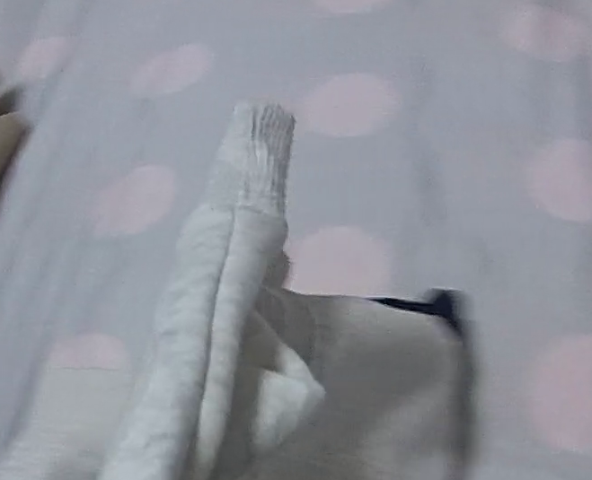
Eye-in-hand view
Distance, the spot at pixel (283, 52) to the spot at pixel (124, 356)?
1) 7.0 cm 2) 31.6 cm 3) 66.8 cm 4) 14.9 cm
2
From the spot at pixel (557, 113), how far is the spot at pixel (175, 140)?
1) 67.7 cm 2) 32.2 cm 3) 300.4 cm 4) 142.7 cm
2
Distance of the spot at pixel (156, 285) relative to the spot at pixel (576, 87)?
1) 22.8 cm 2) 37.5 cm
2
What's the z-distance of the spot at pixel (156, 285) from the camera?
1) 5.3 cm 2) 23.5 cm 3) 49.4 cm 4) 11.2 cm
3
